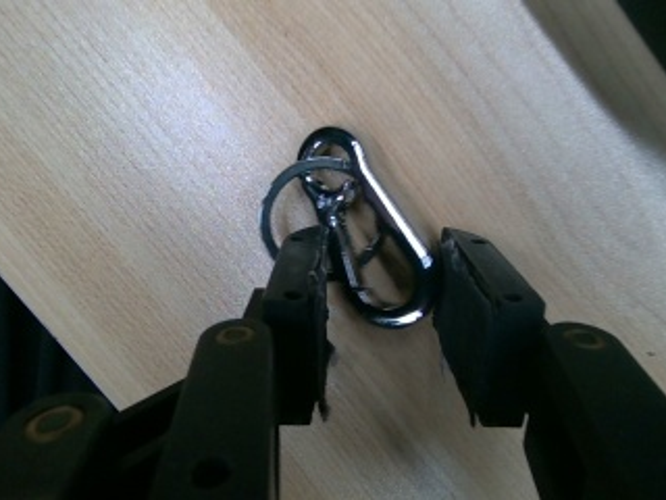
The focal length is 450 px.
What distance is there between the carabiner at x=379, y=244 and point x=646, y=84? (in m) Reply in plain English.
I get 0.070m.
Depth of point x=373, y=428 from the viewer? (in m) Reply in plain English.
Close to 0.122m.
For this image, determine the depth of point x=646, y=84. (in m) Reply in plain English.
Depth: 0.099m.
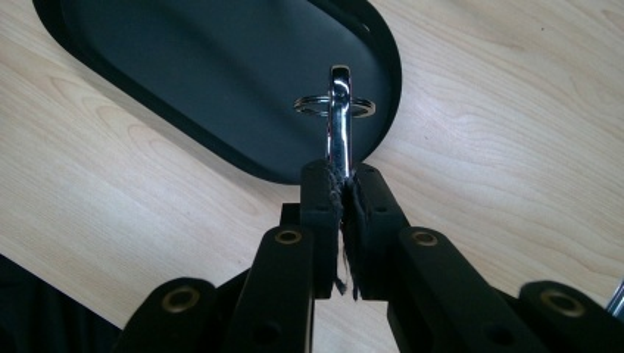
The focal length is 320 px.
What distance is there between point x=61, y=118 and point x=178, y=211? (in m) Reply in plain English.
I get 0.123m.
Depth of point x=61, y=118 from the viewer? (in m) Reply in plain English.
Close to 0.258m.
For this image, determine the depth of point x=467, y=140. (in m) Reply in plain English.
Depth: 0.257m.
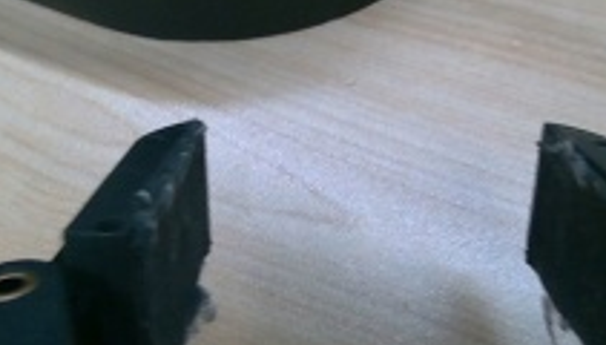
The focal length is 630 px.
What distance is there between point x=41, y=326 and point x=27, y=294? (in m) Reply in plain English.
I get 0.006m.
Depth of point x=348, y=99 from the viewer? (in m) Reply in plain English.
Close to 0.143m.
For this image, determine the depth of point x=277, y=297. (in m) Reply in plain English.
Depth: 0.123m.
